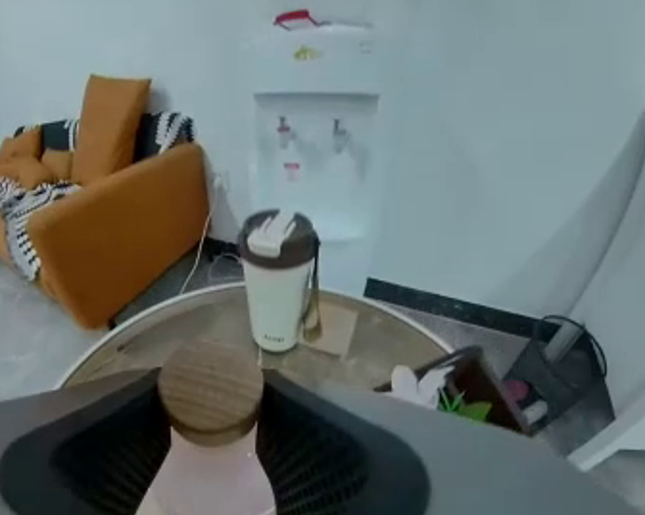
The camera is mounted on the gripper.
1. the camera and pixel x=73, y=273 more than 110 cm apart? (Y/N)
N
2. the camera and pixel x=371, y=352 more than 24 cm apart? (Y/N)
Y
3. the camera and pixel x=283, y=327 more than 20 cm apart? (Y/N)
Y
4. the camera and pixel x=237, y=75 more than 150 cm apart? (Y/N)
N
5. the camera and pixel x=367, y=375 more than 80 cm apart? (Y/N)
N
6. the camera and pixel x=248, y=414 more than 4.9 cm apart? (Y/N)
Y
